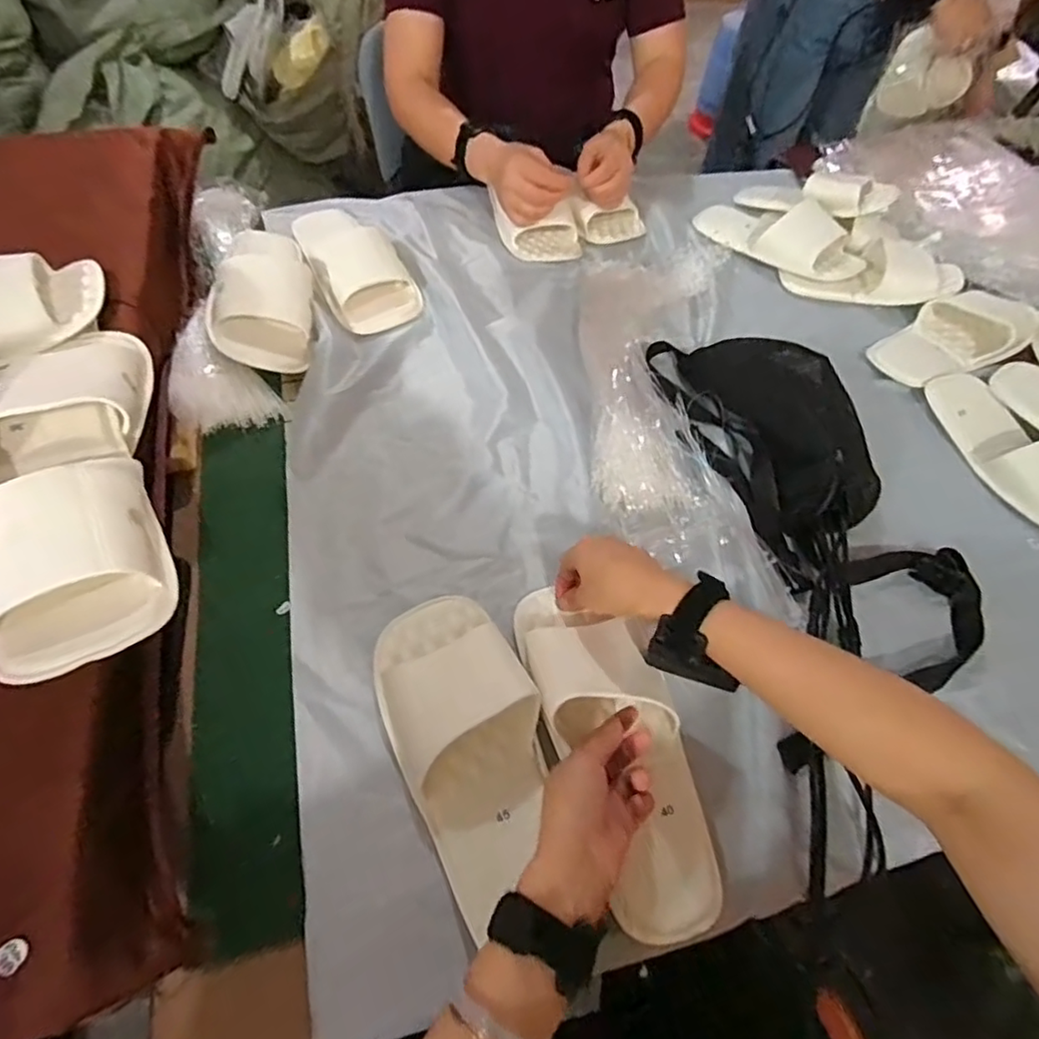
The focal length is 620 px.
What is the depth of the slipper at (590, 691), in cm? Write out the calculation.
Edges: (549, 587), (676, 945)
Actual span across the line of sight ~ 29.2 cm
Apparent span = sqrt((676 - 549)**2 + (945 - 587)**2) = 380 px
Depth = focal length * actual span / apparent span = 620 * 29.2 / 380 = 47.6 cm
